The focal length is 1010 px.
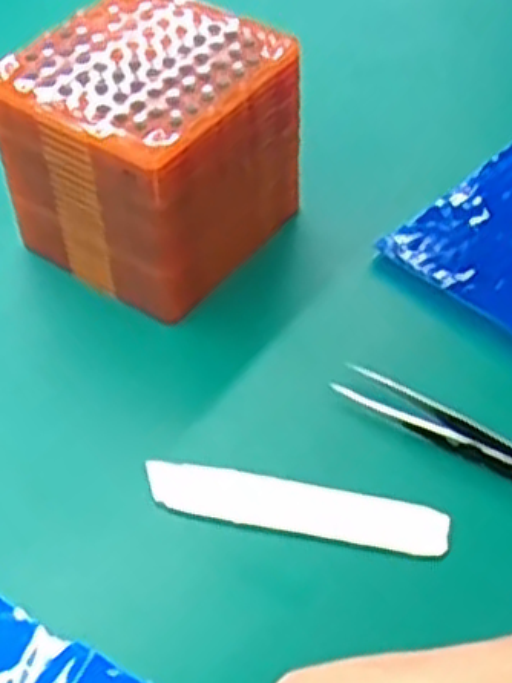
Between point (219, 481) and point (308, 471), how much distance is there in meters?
0.032

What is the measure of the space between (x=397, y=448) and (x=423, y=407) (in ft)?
0.059

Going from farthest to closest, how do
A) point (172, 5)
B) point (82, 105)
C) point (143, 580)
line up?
point (172, 5) → point (82, 105) → point (143, 580)

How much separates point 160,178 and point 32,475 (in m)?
0.111

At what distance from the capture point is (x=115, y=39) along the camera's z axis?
387 mm

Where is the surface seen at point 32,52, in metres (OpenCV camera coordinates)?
(-0.081, -0.105, 0.384)

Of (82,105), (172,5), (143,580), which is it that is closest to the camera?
(143,580)

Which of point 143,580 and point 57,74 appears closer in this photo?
point 143,580

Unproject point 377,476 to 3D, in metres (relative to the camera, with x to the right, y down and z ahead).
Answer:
(0.042, 0.047, 0.345)

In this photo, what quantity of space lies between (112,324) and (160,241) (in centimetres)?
5.1

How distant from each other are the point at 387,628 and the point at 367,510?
0.042 m

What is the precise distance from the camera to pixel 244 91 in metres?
0.369

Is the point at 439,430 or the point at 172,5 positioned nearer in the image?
the point at 439,430

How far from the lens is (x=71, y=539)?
1.094 ft

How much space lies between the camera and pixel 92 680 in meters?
0.302

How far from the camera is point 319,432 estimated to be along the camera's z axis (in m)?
0.364

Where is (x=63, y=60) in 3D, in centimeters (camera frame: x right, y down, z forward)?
(-6.9, -10.1, 37.9)

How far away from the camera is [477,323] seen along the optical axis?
386mm

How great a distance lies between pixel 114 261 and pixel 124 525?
0.108 metres

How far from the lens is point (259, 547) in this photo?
32.8 centimetres

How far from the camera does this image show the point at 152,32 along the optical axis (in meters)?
0.391

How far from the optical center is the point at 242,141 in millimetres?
378
